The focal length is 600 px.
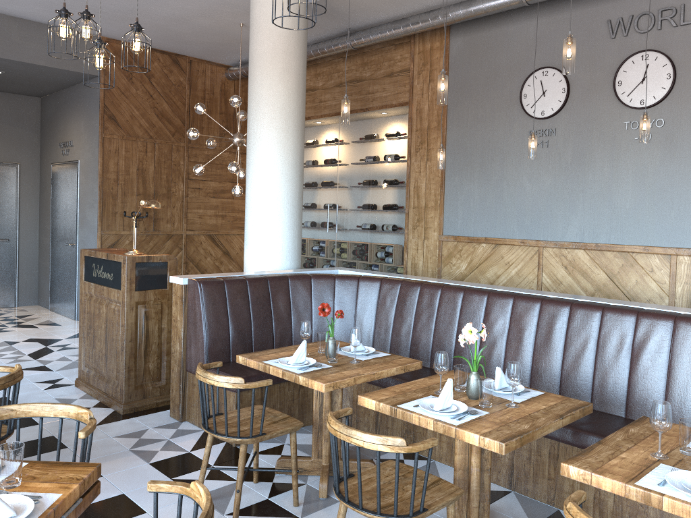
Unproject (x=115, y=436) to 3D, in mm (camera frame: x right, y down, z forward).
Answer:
(-1702, 1501, 4416)

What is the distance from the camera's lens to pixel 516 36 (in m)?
6.72

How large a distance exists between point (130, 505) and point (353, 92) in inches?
253

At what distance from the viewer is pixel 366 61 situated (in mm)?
8395

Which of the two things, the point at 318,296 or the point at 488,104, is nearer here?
the point at 318,296

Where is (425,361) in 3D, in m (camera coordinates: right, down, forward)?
(0.63, 1.01, 4.74)

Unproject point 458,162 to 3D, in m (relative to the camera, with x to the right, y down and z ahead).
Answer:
(1.38, -0.87, 7.28)

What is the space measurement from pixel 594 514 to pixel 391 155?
548 centimetres

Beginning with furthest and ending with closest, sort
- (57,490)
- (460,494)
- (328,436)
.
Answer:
(328,436) → (460,494) → (57,490)

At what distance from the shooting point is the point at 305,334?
12.8 feet

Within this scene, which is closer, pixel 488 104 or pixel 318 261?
pixel 488 104

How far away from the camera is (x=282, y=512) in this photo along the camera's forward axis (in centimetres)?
337

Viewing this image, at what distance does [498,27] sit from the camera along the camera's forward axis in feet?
22.6

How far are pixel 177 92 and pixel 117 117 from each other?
1.06 metres

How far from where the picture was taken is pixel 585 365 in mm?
3839

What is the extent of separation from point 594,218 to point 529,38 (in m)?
2.13

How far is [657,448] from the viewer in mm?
2455

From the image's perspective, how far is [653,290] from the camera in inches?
223

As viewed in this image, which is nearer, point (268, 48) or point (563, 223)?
point (268, 48)

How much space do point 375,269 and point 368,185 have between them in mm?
1187

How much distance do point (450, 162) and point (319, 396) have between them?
4280 mm

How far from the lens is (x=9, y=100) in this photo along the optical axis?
9.79 m

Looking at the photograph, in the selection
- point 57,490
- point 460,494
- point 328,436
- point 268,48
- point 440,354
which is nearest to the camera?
point 57,490
